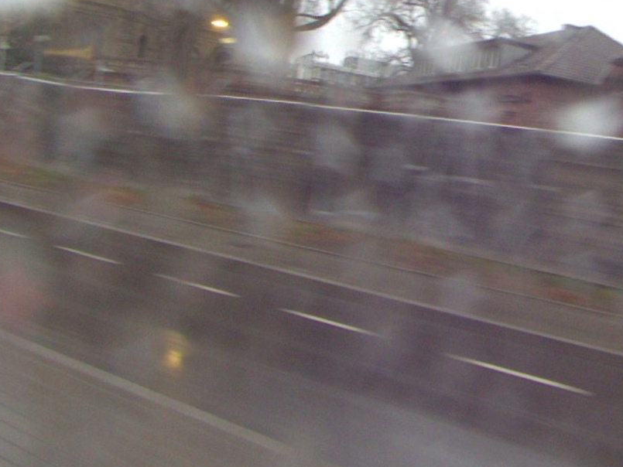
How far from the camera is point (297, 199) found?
14.5 meters

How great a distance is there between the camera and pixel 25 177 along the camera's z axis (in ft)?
61.0

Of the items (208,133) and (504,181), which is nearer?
(504,181)

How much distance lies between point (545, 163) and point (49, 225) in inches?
317

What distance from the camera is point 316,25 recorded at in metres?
56.5

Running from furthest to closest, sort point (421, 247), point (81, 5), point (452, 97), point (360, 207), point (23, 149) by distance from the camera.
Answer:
1. point (81, 5)
2. point (452, 97)
3. point (23, 149)
4. point (360, 207)
5. point (421, 247)

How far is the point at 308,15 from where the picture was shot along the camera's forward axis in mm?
56607

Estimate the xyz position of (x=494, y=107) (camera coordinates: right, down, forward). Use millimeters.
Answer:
(10197, -6777, 41569)

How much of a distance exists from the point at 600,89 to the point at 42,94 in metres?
28.1

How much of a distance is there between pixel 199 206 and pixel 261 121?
1930mm

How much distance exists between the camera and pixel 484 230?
11.9 metres

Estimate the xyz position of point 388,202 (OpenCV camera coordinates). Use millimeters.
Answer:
(1334, -499, 13083)

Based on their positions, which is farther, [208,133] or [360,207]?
[208,133]

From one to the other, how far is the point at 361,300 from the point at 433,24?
169 ft

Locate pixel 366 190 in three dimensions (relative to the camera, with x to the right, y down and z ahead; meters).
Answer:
(0.98, -0.72, 13.43)

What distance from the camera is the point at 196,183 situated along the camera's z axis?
1627 cm

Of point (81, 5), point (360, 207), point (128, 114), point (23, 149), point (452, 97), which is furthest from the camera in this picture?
point (81, 5)

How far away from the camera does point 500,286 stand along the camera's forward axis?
1019 cm

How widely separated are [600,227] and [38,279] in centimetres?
713

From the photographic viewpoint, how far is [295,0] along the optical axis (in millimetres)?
55815

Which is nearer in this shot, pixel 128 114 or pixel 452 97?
pixel 128 114

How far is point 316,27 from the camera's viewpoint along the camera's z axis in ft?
186

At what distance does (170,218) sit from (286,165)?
2229mm
